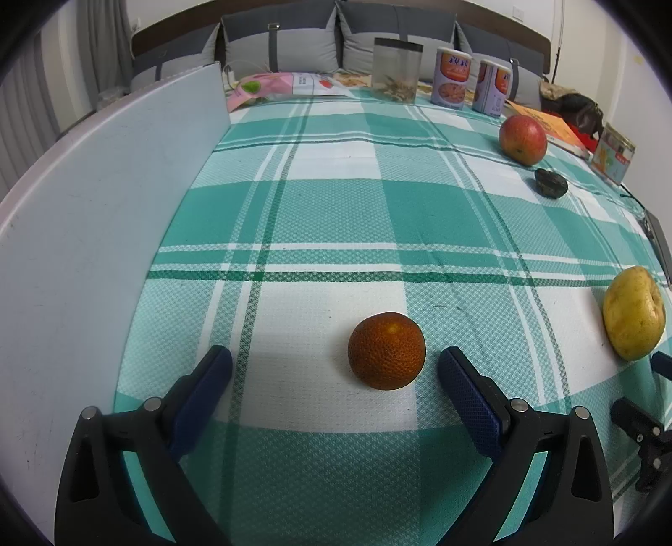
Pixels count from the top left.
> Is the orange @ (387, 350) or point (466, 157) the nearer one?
the orange @ (387, 350)
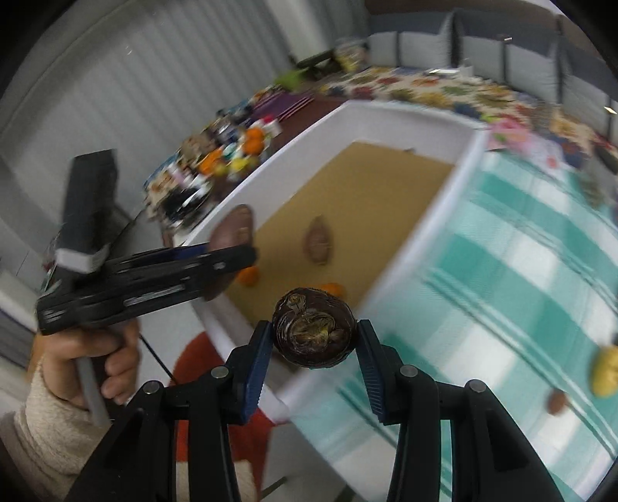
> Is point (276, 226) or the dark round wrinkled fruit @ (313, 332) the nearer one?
the dark round wrinkled fruit @ (313, 332)
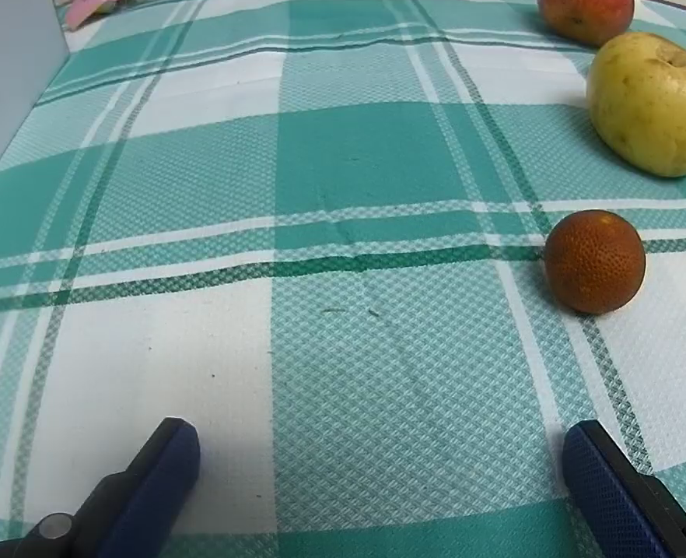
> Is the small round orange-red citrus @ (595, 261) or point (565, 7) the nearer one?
the small round orange-red citrus @ (595, 261)
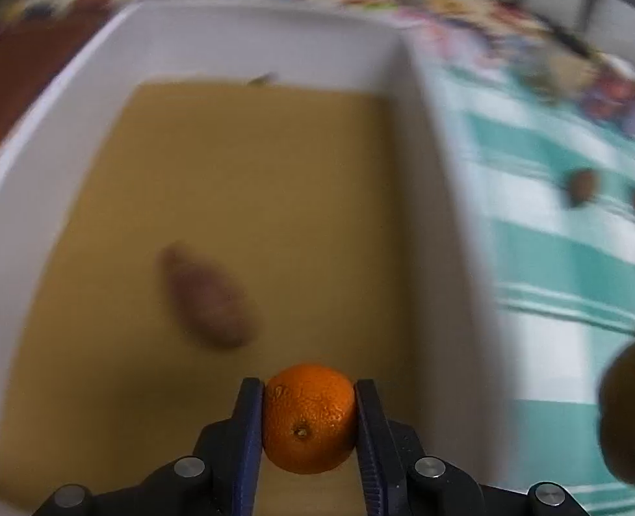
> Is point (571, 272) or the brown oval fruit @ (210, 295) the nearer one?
the brown oval fruit @ (210, 295)
